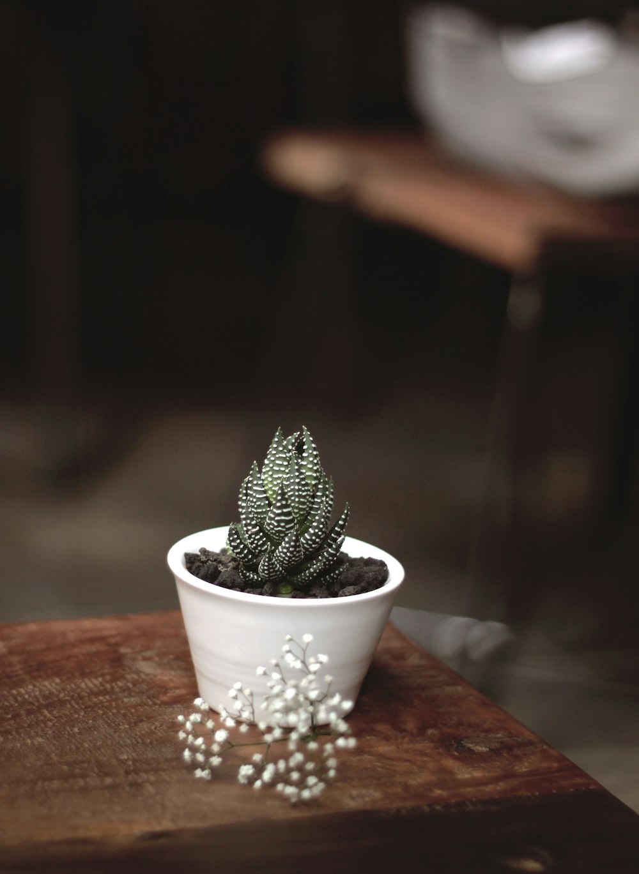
the glossy white planter width (real): 78 mm.
the baby's breath flower sprig span across: 67 mm.
the rim of white pot major axis length: 97 mm.
gripper opening for the potted succulent plant: 91 mm.
the rim of white pot depth (from camera): 601 mm.
breadth of the haworthia succulent: 42 mm.
